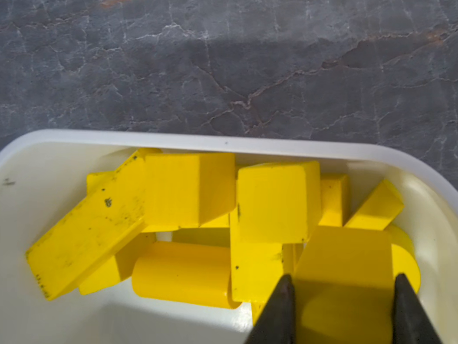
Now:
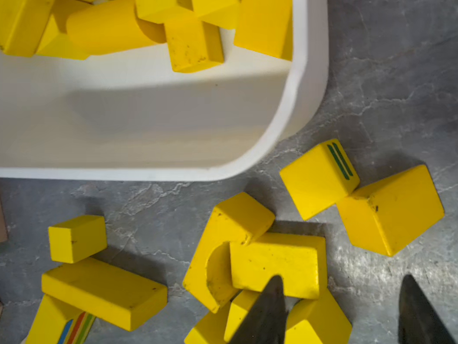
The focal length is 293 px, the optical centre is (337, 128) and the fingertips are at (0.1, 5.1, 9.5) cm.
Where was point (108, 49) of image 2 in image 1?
[175, 299]
